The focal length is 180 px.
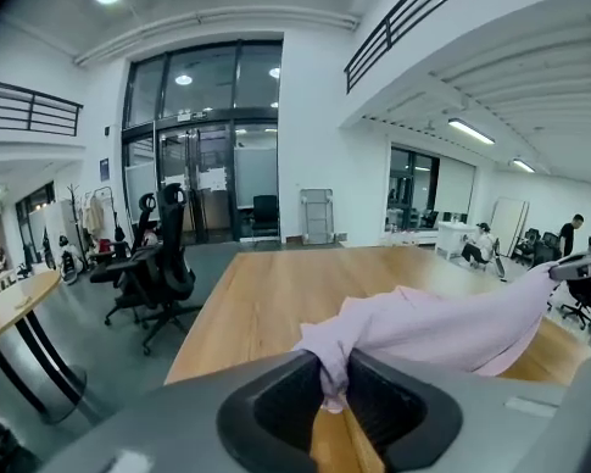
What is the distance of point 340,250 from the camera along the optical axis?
0.903 meters

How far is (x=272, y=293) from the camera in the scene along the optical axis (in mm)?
532

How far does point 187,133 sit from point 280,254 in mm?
4026

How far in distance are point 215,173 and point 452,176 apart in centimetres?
605.0

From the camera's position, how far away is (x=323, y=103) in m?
3.250

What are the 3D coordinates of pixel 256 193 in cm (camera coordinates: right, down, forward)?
(-82.2, -90.7, 390.4)

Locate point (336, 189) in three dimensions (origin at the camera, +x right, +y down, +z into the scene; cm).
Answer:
(82.9, -98.1, 370.7)

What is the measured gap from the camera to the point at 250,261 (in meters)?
0.792

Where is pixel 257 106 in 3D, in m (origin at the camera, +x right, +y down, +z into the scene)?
(-0.827, -2.604, 3.412)

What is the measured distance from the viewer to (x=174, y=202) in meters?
1.228

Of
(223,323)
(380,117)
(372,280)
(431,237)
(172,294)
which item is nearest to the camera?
(223,323)

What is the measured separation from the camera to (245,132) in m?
3.625

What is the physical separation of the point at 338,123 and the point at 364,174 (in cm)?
118.2

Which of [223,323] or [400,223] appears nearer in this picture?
[223,323]

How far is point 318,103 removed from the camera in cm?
325.1

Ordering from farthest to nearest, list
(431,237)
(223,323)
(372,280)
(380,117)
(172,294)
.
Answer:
(431,237) > (380,117) > (172,294) > (372,280) > (223,323)

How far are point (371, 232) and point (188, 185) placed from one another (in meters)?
4.093

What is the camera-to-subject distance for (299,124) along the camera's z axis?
3369mm

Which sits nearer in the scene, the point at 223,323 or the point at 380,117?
the point at 223,323

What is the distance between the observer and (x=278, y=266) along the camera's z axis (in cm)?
73.2

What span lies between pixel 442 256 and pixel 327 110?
13.404 ft

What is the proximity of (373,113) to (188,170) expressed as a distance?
150.19 inches

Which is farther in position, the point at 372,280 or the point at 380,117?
the point at 380,117
